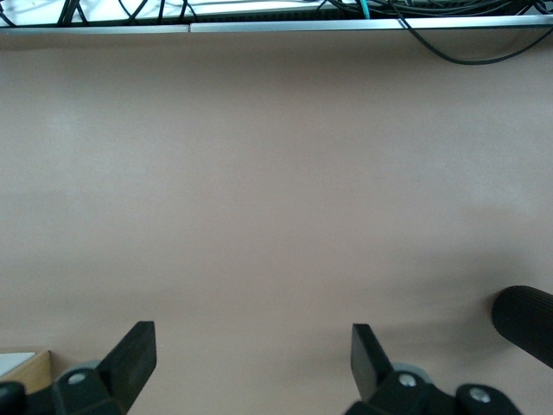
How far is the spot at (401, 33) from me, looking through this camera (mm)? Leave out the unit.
532
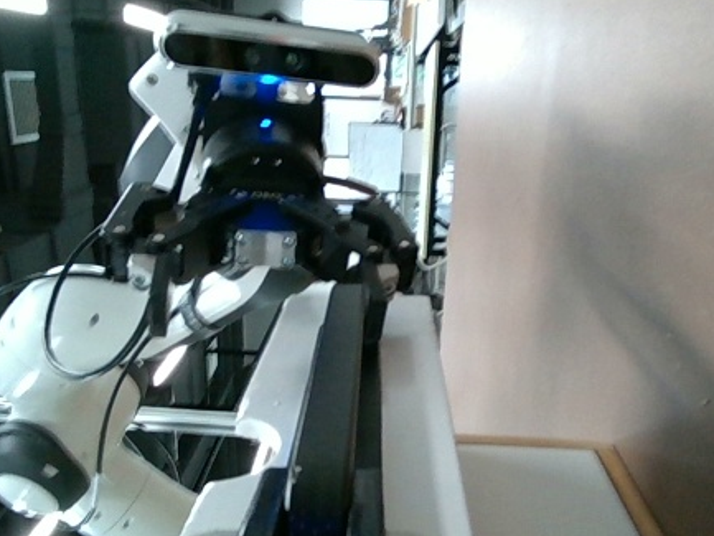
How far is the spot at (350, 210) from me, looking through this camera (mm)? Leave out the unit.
338
